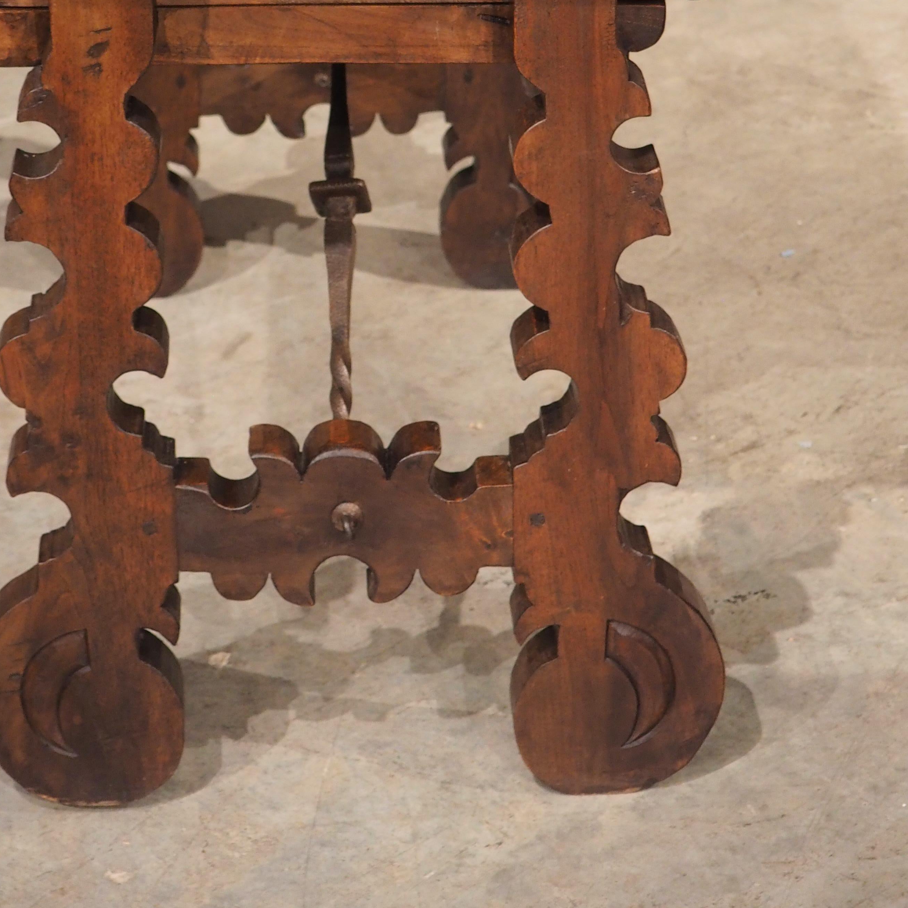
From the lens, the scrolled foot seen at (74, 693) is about 2.0 m away.
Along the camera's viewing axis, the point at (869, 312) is 2.6 m out.
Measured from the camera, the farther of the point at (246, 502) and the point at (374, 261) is the point at (374, 261).
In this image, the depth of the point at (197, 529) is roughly 2.0 m.
